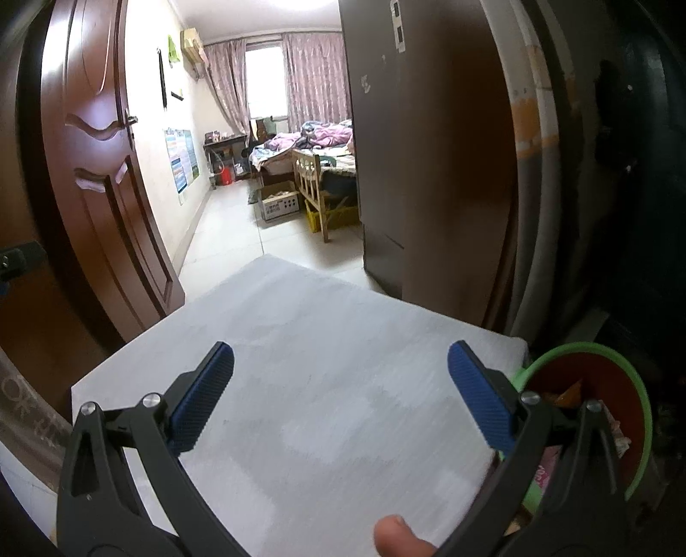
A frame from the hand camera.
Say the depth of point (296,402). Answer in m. 0.272 metres, roughly.
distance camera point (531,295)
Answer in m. The depth is 0.291 metres.
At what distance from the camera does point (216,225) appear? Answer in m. That's 2.235 metres.
